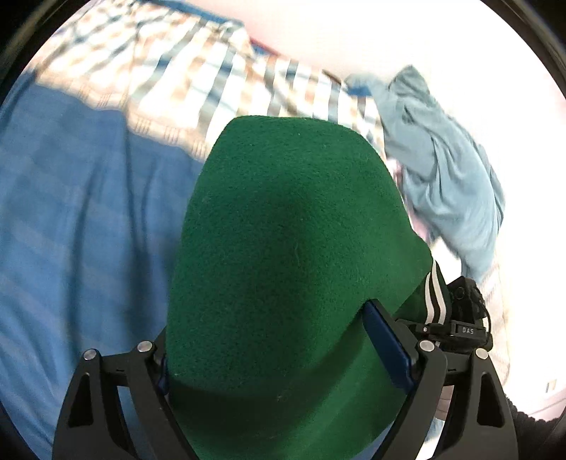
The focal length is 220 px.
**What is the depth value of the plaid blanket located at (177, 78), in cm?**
About 28.6 centimetres

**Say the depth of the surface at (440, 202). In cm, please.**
About 51.6 centimetres

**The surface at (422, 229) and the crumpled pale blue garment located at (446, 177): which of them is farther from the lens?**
The surface at (422, 229)

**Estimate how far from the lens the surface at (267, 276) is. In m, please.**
About 0.078 metres

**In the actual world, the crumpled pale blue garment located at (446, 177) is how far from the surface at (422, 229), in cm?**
About 19.3 centimetres

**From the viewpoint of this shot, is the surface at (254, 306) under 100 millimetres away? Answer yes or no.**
Yes

